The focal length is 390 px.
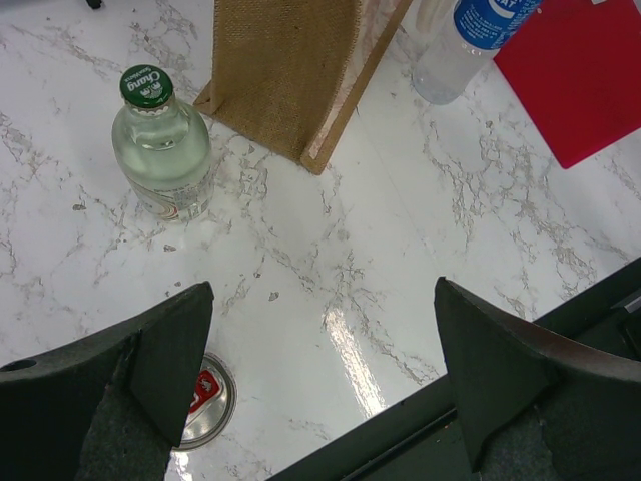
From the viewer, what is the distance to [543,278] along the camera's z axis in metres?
0.447

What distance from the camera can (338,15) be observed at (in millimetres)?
236

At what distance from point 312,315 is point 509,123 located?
1.145 ft

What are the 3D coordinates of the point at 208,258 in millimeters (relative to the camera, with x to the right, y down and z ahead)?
(-108, 15, 361)

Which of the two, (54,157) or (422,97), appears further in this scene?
(422,97)

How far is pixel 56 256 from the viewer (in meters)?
0.331

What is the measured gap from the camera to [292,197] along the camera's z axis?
39.6 cm

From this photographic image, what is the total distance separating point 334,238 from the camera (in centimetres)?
39.6

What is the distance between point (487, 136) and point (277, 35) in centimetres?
30.1

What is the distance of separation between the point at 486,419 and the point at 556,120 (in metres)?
0.529

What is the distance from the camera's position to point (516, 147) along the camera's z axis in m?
0.485

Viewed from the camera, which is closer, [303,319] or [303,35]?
[303,35]

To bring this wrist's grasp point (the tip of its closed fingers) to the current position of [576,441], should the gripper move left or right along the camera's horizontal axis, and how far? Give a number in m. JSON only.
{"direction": "right", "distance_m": 0.044}

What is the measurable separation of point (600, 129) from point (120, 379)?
0.637m

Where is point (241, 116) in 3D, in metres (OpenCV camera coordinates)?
(-0.084, -0.124, 0.388)

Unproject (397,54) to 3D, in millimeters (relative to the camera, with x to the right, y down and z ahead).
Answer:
(86, -229, 477)

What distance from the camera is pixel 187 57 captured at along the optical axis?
0.408 meters

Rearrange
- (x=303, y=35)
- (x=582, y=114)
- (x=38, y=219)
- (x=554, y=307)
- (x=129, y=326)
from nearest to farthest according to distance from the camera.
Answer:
1. (x=129, y=326)
2. (x=303, y=35)
3. (x=38, y=219)
4. (x=554, y=307)
5. (x=582, y=114)

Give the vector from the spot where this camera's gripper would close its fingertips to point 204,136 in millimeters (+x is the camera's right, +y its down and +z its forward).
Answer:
(-82, -91, 119)

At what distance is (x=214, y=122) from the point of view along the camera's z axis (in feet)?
1.302

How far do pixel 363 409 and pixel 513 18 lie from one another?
0.378m

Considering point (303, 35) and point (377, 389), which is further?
point (377, 389)

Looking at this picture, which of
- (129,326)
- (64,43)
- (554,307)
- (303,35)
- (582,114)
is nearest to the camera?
(129,326)

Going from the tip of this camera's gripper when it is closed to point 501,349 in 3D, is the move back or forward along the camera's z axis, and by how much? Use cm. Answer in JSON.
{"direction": "back", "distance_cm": 5.7}

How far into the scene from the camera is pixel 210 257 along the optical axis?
362 mm

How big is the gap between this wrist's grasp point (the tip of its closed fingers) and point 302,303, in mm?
228

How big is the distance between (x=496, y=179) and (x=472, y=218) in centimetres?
6.5
